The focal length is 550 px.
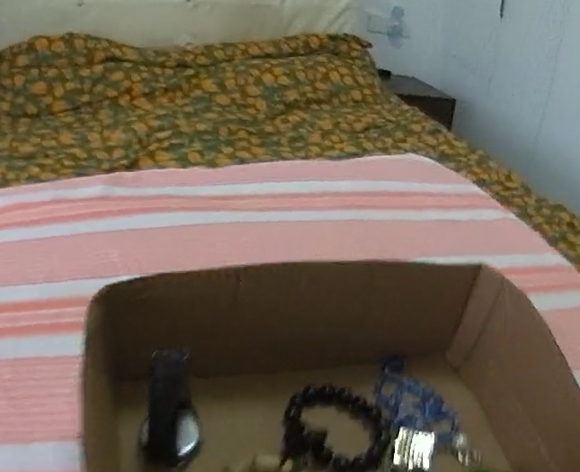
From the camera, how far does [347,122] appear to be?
199.4cm

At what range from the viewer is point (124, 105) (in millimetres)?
1896

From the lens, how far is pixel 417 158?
905 mm

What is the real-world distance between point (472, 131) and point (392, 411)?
8.707 ft

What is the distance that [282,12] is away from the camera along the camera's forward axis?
233.0 centimetres

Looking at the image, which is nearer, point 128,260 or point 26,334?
point 26,334

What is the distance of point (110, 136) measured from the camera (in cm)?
164.6

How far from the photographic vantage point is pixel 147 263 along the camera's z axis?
0.53 metres

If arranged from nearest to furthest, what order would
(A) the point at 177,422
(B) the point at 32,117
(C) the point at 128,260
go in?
(A) the point at 177,422
(C) the point at 128,260
(B) the point at 32,117

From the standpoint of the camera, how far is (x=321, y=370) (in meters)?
0.42

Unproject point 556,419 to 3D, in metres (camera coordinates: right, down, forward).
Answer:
(0.186, 0.111, 0.332)

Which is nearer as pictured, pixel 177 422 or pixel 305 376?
pixel 177 422

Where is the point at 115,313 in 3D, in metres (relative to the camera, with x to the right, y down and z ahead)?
(-0.110, 0.049, 0.338)

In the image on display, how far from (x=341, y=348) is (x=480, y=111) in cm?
261.3

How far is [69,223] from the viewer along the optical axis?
57.6 centimetres

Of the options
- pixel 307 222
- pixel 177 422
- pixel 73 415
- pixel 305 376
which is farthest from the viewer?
pixel 307 222

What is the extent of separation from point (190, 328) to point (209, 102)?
5.645 ft

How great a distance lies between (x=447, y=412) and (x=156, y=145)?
4.524 feet

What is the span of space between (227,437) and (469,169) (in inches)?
59.87

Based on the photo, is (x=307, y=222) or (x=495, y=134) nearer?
(x=307, y=222)

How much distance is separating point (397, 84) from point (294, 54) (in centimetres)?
67.6

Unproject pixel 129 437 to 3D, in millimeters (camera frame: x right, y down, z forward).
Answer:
(-102, 131, 335)

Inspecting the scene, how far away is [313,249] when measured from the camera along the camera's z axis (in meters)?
0.59
